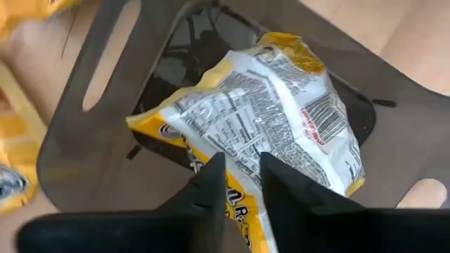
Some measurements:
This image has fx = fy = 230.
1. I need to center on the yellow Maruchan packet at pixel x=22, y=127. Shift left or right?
left
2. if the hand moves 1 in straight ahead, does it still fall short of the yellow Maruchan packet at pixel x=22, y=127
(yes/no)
Yes
